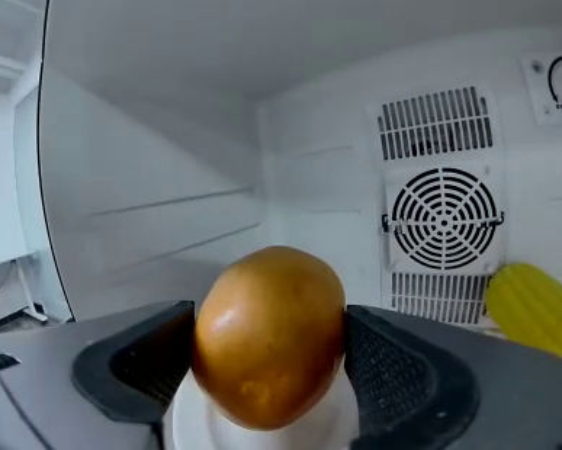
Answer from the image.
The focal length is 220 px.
Can you tell me whether the round fan grille at (443, 219) or the surface at (366, 272) is closer to the camera?

The round fan grille at (443, 219), by the look of it.

Can you tell me whether the surface at (262, 283) or the surface at (143, 237) is closer to the camera?

The surface at (262, 283), by the look of it.

Can you tell me whether the surface at (235, 113) or the surface at (251, 189) is closer to the camera?

The surface at (235, 113), by the look of it.

Give me the direct distance from the round fan grille at (443, 219) to the surface at (251, 189).

About 17.7 centimeters.

